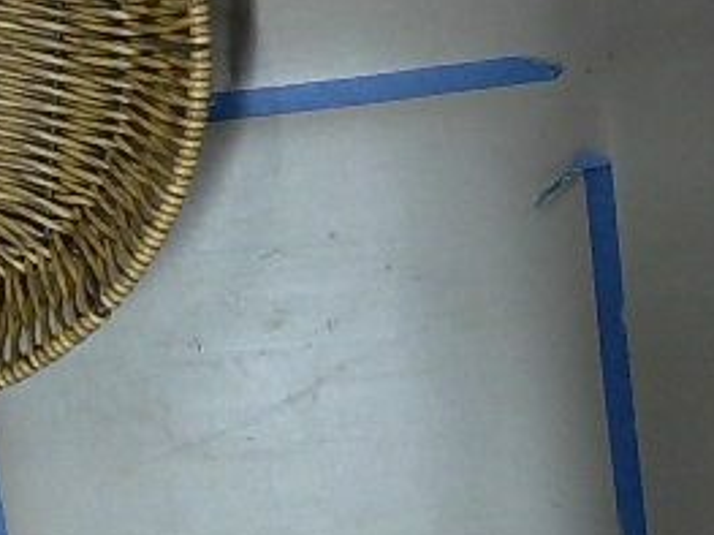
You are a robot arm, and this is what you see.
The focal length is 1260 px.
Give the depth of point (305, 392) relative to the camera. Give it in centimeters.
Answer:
46.4
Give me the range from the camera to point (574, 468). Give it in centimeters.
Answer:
46.1
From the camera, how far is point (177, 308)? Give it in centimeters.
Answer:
46.1
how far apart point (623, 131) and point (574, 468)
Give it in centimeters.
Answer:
12.4
